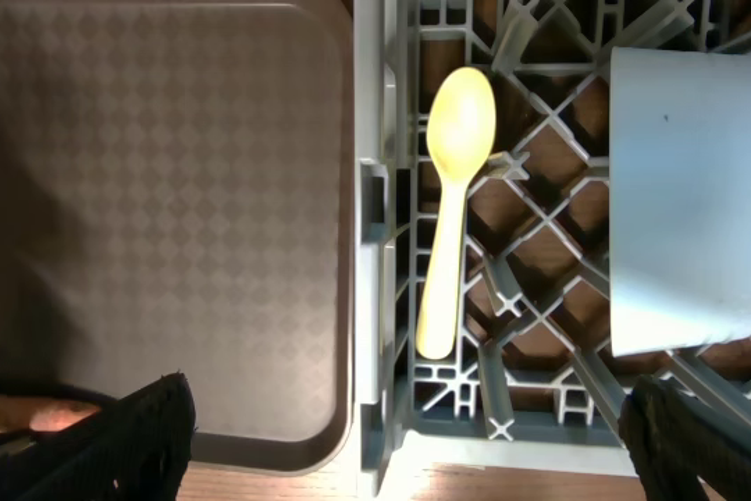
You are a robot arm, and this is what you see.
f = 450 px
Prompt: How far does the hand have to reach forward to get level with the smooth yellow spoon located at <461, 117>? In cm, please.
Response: 14.6 centimetres.

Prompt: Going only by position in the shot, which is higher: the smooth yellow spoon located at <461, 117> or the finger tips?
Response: The smooth yellow spoon located at <461, 117>.

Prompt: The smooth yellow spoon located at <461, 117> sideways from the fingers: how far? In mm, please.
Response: Right by 26 millimetres.

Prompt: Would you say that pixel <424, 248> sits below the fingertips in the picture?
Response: No.

